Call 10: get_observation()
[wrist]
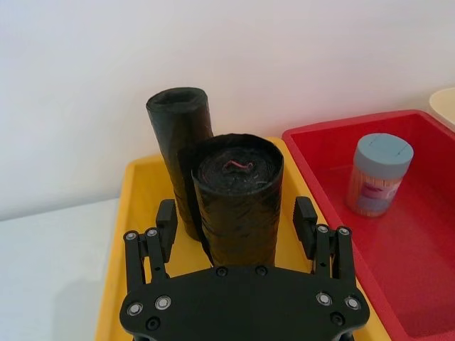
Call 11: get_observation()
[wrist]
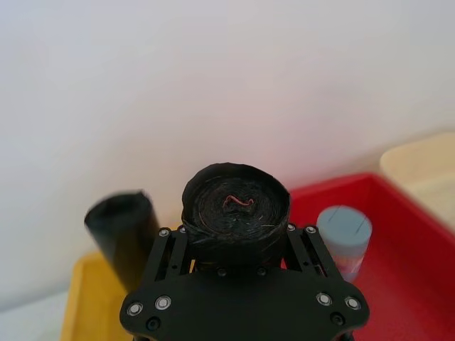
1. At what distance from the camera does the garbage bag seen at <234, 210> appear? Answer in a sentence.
As far as I can tell, the garbage bag seen at <234, 210> is 5.2 inches from the camera.
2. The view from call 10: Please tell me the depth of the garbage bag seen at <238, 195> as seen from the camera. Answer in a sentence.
Looking through the camera, the garbage bag seen at <238, 195> is about 5.3 inches away.
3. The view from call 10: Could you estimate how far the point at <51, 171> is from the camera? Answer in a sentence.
Measured from the camera, the point at <51, 171> is 14.6 inches away.
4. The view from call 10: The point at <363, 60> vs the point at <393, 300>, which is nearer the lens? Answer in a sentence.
Between the point at <393, 300> and the point at <363, 60>, the nearer to the camera turns out to be the point at <393, 300>.
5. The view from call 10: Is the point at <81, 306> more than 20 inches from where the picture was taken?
No
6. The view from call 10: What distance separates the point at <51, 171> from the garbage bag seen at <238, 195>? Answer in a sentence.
The vector from the point at <51, 171> to the garbage bag seen at <238, 195> has a length of 13.2 inches.
